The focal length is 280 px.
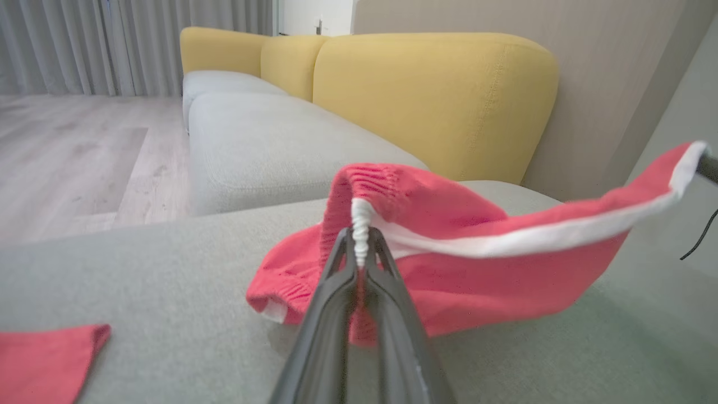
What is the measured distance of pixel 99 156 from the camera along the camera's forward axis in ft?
4.267

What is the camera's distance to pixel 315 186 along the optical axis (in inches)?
21.88

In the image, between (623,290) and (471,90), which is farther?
(471,90)

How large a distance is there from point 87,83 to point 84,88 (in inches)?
2.42

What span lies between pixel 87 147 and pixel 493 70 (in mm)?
1888

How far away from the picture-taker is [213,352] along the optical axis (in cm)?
17.3

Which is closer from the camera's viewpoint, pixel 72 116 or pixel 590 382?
pixel 590 382

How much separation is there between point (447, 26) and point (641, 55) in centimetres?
67.0

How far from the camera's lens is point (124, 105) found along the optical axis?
7.307ft

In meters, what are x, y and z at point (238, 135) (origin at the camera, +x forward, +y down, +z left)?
(0.678, -0.197, 0.300)

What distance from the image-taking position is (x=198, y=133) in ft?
2.521

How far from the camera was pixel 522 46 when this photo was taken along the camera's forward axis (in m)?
0.632

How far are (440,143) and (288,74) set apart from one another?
1.398 metres

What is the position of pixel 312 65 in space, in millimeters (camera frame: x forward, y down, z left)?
(1475, -807, 249)

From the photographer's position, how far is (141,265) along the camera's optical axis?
233 millimetres

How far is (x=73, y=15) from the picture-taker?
2184mm

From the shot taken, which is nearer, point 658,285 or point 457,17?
point 658,285

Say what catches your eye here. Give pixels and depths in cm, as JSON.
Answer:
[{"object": "yellow backrest", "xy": [437, 101], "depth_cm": 75.6}]
